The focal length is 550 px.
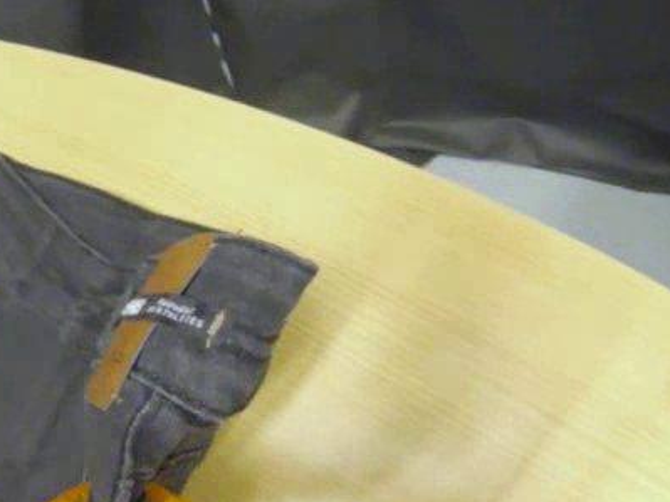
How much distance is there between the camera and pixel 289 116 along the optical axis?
39.21 inches

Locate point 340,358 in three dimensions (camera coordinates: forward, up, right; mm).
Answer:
(233, -52, 4)

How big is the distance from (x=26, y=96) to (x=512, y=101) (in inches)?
31.19

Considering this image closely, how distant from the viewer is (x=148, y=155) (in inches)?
11.28

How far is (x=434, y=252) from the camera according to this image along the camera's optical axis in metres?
0.247

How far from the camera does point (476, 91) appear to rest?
2.903 feet

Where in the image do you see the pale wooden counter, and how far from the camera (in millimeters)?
[464, 388], 223 millimeters

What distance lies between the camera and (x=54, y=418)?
0.222 meters

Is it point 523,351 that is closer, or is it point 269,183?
point 523,351

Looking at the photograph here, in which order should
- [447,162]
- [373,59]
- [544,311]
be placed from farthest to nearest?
1. [447,162]
2. [373,59]
3. [544,311]

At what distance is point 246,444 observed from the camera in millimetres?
222

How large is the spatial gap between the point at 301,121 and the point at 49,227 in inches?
31.05

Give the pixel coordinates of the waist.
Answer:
(195, 321)

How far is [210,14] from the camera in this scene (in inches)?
31.48

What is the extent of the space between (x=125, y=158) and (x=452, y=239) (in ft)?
0.612

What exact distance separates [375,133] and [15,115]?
2.549 feet

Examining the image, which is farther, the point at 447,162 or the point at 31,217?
the point at 447,162

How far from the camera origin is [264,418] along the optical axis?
0.226 m

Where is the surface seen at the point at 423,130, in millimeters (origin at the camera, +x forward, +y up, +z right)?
(989, 248, 180)
